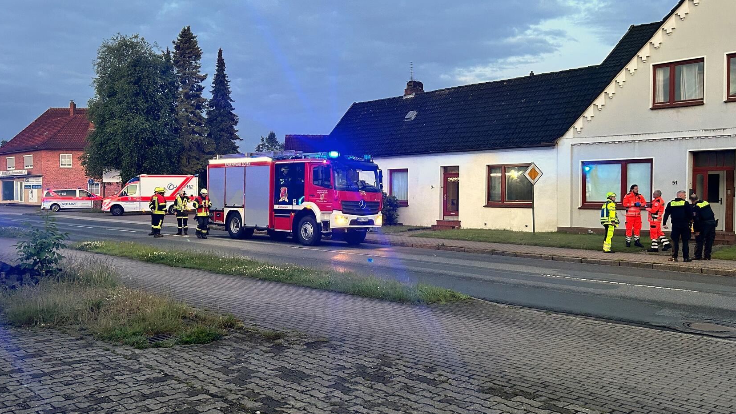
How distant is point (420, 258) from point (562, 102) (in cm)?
1227

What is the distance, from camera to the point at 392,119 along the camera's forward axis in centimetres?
3333

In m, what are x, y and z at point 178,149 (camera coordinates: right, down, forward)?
(-14.82, -4.51, 50.49)

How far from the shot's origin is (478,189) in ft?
90.4

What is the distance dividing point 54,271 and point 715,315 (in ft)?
32.4

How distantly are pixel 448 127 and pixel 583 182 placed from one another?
755 cm

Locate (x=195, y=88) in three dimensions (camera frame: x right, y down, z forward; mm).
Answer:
(-16680, -11463, 62729)

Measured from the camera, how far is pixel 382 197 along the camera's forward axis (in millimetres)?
22313

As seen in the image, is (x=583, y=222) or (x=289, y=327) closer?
(x=289, y=327)

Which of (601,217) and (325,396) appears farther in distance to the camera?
(601,217)

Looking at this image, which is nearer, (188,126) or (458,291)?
(458,291)

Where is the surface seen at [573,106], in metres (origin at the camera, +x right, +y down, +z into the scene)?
(8.13, -3.97, 25.93)

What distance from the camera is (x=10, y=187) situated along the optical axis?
7410 cm

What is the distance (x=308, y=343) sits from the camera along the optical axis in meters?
6.85

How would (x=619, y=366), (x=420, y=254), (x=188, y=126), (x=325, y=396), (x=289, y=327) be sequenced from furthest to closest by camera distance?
(x=188, y=126) → (x=420, y=254) → (x=289, y=327) → (x=619, y=366) → (x=325, y=396)

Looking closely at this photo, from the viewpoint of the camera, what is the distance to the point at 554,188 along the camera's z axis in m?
24.9

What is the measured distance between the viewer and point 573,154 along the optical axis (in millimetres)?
24319

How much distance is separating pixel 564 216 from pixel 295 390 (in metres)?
20.8

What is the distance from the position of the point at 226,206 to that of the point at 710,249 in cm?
1582

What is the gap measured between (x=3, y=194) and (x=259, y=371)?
80026 millimetres

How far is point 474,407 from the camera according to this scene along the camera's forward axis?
16.1ft

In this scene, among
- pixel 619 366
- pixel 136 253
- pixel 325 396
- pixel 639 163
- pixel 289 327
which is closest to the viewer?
pixel 325 396

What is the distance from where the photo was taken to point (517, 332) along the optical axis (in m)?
8.00
